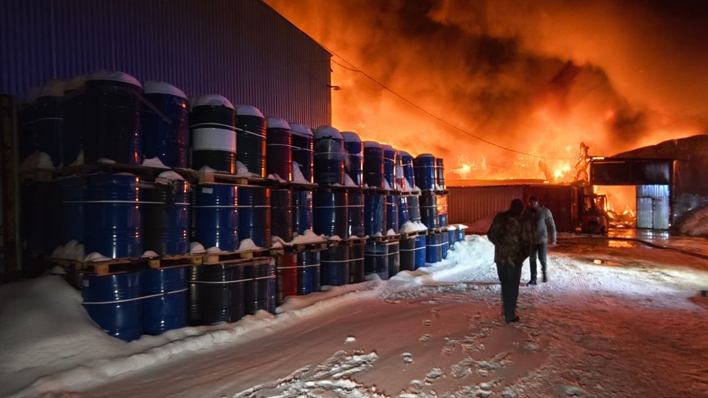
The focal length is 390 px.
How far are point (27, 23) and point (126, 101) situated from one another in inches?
170

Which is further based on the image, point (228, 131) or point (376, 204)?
point (376, 204)

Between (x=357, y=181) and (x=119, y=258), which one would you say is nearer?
(x=119, y=258)

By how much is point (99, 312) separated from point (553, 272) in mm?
10461

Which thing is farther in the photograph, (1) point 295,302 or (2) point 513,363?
(1) point 295,302

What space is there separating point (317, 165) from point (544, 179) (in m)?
29.3

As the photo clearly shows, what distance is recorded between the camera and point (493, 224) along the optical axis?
6379 mm

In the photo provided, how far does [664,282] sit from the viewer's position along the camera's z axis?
9.26 metres

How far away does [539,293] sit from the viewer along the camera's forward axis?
8109mm

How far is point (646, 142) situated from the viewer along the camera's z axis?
111ft

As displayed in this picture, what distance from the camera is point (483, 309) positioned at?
6.81m

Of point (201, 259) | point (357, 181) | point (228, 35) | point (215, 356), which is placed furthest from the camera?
point (228, 35)

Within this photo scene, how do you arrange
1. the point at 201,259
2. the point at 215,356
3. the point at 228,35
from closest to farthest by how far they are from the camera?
the point at 215,356 < the point at 201,259 < the point at 228,35

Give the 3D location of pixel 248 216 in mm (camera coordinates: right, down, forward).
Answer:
(-1749, 297, 6426)

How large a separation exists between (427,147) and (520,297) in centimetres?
3044

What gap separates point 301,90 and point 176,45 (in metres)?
5.44

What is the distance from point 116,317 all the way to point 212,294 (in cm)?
127

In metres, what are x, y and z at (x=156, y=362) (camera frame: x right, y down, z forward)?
(-2.33, 1.93, 4.61)

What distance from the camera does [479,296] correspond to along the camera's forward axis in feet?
25.8

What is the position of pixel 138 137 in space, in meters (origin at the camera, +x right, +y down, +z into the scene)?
(-2.94, -0.83, 5.30)

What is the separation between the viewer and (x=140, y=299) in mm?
5152

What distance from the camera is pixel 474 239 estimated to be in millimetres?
14234

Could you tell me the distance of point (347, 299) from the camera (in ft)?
24.6
